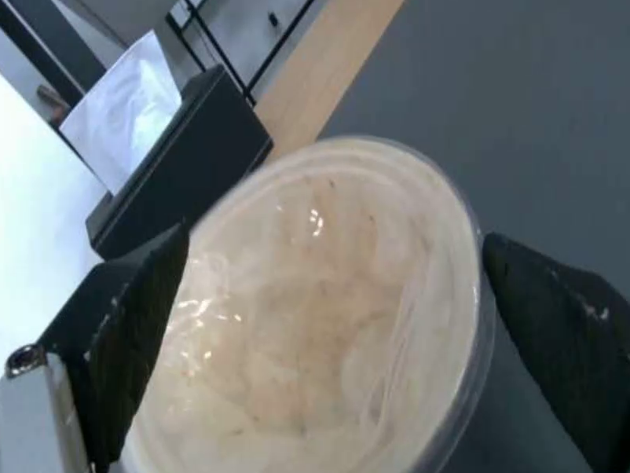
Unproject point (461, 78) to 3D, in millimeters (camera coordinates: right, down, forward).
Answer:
(110, -89, 290)

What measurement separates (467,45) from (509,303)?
0.793 ft

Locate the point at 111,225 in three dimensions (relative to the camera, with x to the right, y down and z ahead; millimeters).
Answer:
(-206, -8, 381)

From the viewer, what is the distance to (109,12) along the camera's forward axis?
1.530 meters

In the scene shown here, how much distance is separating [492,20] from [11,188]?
1.803ft

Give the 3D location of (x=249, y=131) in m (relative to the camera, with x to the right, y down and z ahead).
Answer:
(-0.076, -0.092, 0.447)

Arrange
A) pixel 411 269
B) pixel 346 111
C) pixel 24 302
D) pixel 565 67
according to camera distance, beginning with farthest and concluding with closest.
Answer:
pixel 24 302 → pixel 346 111 → pixel 565 67 → pixel 411 269

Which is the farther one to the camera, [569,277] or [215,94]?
[215,94]

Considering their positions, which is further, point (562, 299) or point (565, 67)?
point (565, 67)

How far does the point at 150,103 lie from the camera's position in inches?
17.28

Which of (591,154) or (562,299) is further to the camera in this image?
(591,154)

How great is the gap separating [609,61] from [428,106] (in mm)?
113

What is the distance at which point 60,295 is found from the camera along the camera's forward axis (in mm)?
508

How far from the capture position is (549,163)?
0.204 metres

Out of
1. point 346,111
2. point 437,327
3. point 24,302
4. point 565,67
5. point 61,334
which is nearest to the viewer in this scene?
point 61,334

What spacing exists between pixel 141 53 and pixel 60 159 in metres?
0.168

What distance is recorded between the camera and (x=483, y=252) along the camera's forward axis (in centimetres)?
12.5

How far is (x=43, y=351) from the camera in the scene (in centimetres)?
7.4

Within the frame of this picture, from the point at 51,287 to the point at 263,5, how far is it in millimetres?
2641

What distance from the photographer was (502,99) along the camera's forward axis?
251mm

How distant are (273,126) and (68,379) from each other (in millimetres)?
439

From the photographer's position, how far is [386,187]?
0.528 ft

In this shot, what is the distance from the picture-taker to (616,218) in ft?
0.554
